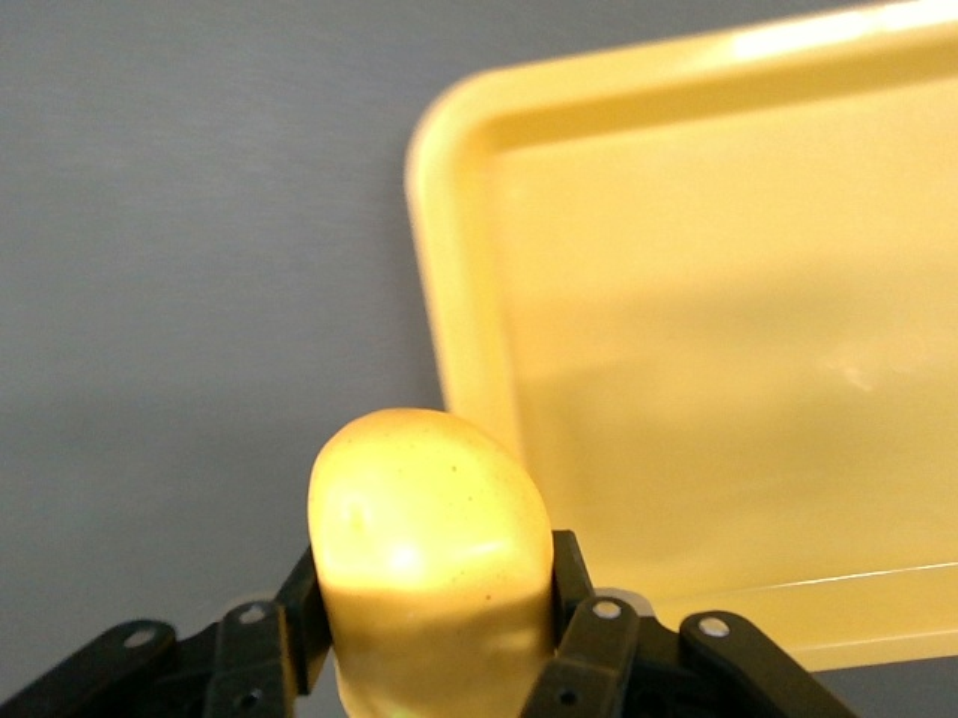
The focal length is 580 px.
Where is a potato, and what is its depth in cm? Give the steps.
Pixel: (430, 534)
Opposite edges: (316, 563), (551, 563)
Size in the image = 551 - 316 = 235 px
True size ≈ 5.3 cm
Distance from the camera = focal length · true size / size in the image = 580 · 5.3 / 235 = 13.1 cm
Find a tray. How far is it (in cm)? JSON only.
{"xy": [686, 243], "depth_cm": 24.1}
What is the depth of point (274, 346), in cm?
25.6
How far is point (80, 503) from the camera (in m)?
0.275
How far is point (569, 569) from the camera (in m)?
0.136
